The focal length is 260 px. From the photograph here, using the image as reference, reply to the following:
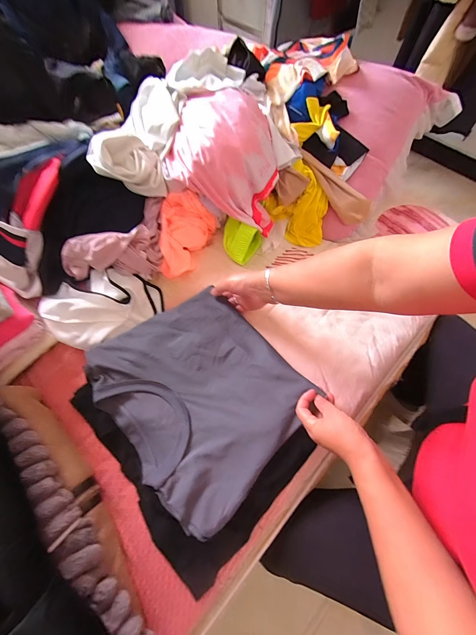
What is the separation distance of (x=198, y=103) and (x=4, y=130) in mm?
525

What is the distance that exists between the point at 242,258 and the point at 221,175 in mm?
173

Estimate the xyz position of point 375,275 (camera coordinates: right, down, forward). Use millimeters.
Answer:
(159, -49, 302)

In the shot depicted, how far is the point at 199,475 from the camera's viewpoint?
16.05 inches

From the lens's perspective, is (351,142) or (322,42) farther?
(322,42)

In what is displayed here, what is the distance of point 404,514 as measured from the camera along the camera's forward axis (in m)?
0.290

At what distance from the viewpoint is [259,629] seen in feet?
2.408

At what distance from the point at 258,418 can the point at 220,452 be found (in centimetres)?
8.1

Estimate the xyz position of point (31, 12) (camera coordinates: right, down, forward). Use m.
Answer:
(-0.519, -0.766, 0.656)

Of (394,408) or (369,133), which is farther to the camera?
(394,408)

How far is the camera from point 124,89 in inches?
25.79

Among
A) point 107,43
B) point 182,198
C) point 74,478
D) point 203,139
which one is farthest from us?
point 107,43

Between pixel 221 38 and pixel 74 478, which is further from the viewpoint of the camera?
pixel 221 38

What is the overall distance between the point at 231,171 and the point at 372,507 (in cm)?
57.5

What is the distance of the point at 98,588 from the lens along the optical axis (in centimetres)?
31.3

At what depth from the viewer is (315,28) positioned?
47.68 inches

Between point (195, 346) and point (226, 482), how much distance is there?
0.233 meters

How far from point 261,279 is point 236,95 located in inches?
15.69

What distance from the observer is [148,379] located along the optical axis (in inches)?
19.11

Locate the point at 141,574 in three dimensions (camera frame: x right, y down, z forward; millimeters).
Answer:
(-139, 372, 378)

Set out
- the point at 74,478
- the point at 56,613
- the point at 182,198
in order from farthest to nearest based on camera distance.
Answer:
the point at 182,198 > the point at 74,478 > the point at 56,613

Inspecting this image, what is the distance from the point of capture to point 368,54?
4.500 feet

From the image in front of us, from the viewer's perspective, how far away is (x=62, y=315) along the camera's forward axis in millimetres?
494
